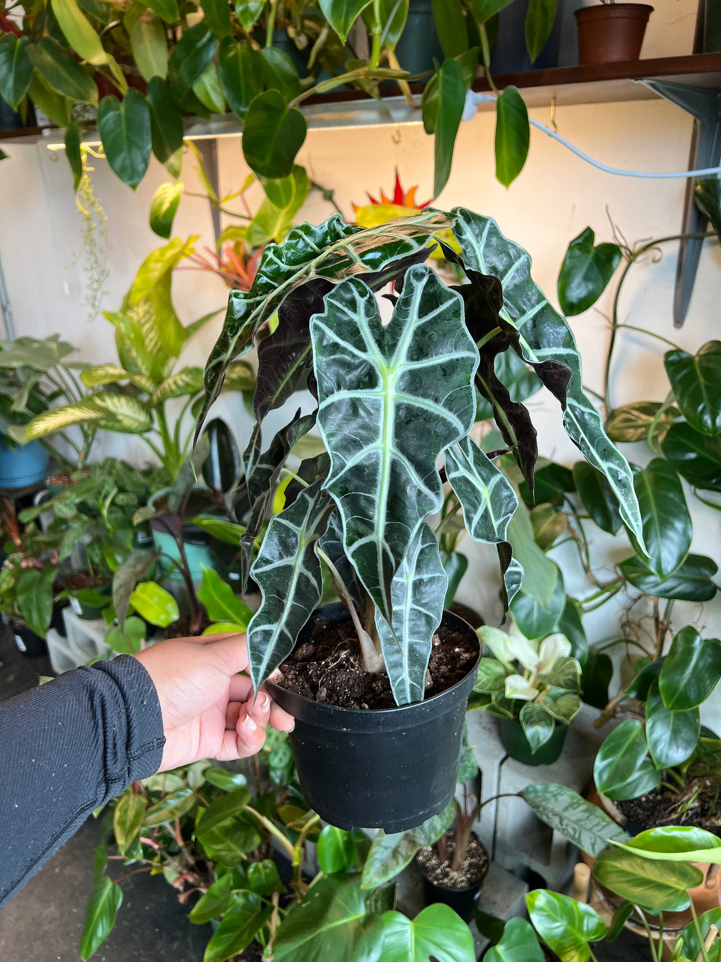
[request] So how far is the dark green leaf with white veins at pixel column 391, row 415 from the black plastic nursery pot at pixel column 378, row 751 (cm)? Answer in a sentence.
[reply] A string stretched from the dark green leaf with white veins at pixel column 391, row 415 to the black plastic nursery pot at pixel column 378, row 751 would measure 32.2 centimeters.
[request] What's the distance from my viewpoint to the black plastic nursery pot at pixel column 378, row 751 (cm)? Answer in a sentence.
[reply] From the viewpoint of this photo, the black plastic nursery pot at pixel column 378, row 751 is 84.2 centimeters away.
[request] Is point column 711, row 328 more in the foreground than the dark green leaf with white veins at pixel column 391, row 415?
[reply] no
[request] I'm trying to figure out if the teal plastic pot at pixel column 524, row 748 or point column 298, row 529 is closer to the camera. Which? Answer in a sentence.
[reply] In the depth comparison of the teal plastic pot at pixel column 524, row 748 and point column 298, row 529, the closer one is point column 298, row 529.
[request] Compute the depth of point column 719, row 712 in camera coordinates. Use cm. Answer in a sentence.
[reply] In camera coordinates, point column 719, row 712 has a depth of 150.5 centimeters.
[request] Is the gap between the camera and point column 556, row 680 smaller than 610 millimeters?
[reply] no
